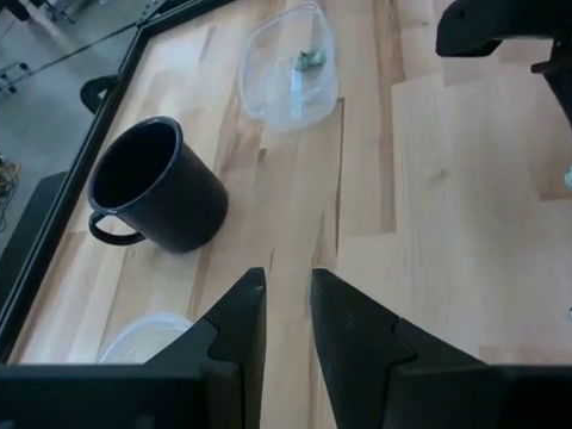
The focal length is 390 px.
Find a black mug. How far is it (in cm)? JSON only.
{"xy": [156, 188], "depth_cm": 30.0}
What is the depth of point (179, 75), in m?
0.557
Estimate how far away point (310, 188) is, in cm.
34.1
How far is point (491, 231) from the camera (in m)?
0.251
